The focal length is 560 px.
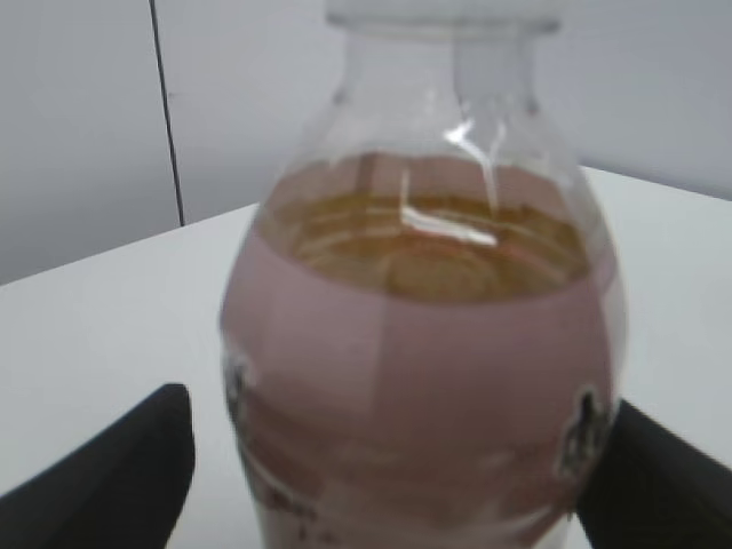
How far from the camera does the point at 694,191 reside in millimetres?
621

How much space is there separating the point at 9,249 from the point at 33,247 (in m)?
0.02

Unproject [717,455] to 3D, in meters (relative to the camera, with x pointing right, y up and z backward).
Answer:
(0.168, -0.096, -0.272)

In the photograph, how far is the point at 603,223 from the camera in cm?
47.8

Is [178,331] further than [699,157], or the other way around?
[699,157]

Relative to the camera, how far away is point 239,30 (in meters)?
0.53

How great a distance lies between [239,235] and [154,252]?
0.230ft

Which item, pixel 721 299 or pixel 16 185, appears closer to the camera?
pixel 721 299

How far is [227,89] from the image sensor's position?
0.54m

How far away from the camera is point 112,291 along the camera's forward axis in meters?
0.40

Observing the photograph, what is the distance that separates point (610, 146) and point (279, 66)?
39.0 cm

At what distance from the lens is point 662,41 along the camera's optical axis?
593mm

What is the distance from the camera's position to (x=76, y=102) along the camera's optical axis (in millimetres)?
461

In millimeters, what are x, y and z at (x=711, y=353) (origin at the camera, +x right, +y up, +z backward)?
(210, -60, -344)

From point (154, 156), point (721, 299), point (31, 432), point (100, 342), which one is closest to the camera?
point (31, 432)

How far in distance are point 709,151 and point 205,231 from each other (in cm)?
52.2

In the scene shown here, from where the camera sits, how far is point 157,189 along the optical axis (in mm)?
531

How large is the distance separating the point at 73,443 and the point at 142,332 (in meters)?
0.09

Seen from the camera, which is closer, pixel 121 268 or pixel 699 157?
pixel 121 268

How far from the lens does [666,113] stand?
2.018ft

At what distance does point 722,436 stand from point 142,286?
36.7 centimetres

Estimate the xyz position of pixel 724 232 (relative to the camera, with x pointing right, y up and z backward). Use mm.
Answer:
(319, 20, -505)

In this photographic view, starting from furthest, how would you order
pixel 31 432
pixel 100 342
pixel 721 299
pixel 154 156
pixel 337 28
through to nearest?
pixel 337 28 → pixel 154 156 → pixel 721 299 → pixel 100 342 → pixel 31 432
